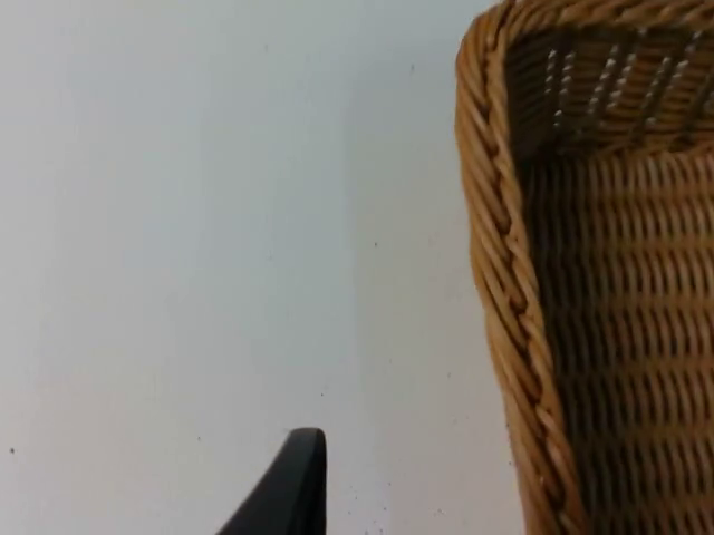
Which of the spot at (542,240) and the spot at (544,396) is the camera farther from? The spot at (542,240), by depth.
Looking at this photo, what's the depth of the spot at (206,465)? It's about 22.5 cm away.
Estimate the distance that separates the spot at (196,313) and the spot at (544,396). Estimated: 12.3 cm.
